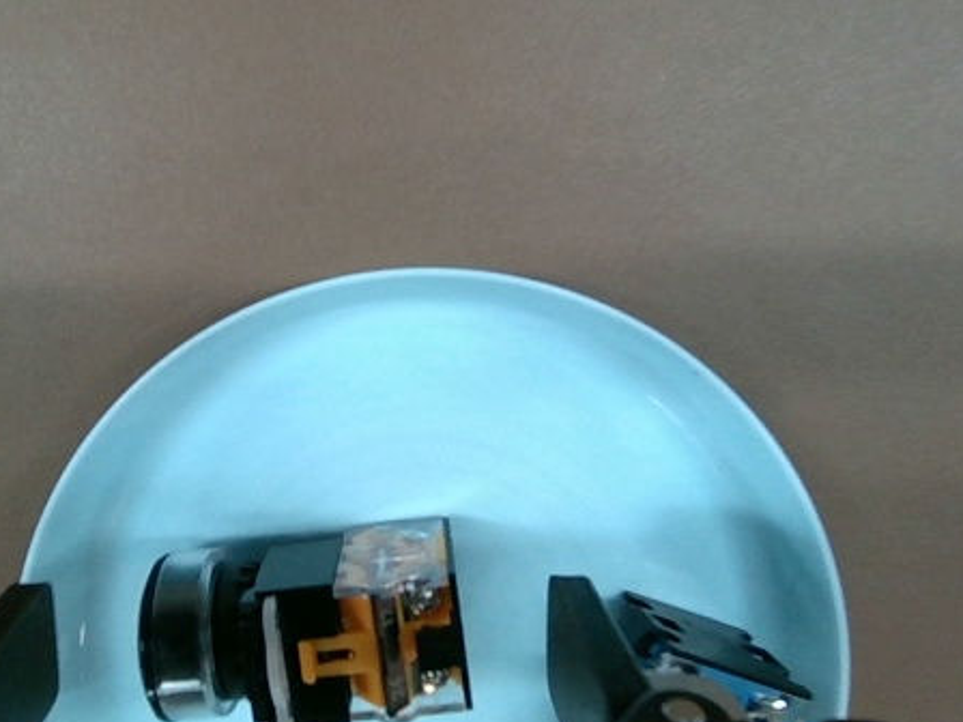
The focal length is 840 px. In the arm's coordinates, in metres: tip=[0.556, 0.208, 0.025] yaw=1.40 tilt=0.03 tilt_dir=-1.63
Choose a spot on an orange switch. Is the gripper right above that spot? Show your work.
Orange switch: pixel (312, 628)
Spot straight below the gripper: (310, 579)
Gap right in the image ≈ 0.001 m
Gap up in the image ≈ -0.009 m
Image right, in the arm's axes = (cos(yaw), sin(yaw)) = (cos(1.40), sin(1.40)) = (0.170, 0.985)
Image up, in the arm's axes = (-sin(yaw), cos(yaw)) = (-0.985, 0.170)
Move = gap right × image right + gap up × image up = 0.001 × (0.170, 0.985) + (-0.009) × (-0.985, 0.170) = (0.009, -0.001) m
Target = tip + move = (0.556, 0.208) + (0.009, -0.001) = (0.565, 0.207) m
Length of the move = √(0.009² + (-0.001)²) = 0.009 m
Lined up (within 0.02 m)? 0.009 < 0.02, so yes
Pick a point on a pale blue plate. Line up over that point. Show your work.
Pale blue plate: pixel (439, 405)
Spot straight below the gripper: (310, 579)
Gap right in the image ≈ 0.028 m
Gap up in the image ≈ 0.029 m
Image right, in the arm's axes = (cos(yaw), sin(yaw)) = (cos(1.40), sin(1.40)) = (0.170, 0.985)
Image up, in the arm's axes = (-sin(yaw), cos(yaw)) = (-0.985, 0.170)
Move = gap right × image right + gap up × image up = 0.028 × (0.170, 0.985) + 0.029 × (-0.985, 0.170) = (-0.024, 0.033) m
Target = tip + move = (0.556, 0.208) + (-0.024, 0.033) = (0.532, 0.241) m
Length of the move = √((-0.024)² + 0.033²) = 0.041 m
Lined up to begin with (within 0.02 m)? 0.041 ≥ 0.02, so no
